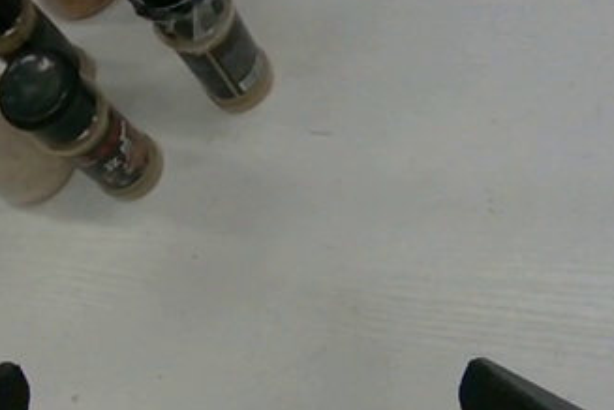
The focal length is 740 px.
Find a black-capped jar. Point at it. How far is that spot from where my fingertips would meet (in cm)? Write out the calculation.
Where the fingertips would meet: pixel (244, 362), depth ≈ 14.9 cm
Black-capped jar: pixel (46, 100), depth ≈ 31.9 cm
Forward = object depth − fingertip depth = 31.9 − 14.9 = 17.0 cm
Right of the fingertips ≈ -8.8 cm
Down from the fingertips ≈ -9.3 cm
Straight-line distance = √(forward² + right² + down²) = √(17.0² + (-8.8)² + (-9.3)²) = 21.3 cm
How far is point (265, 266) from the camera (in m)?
0.385
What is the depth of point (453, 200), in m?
0.365
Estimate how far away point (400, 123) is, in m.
0.382
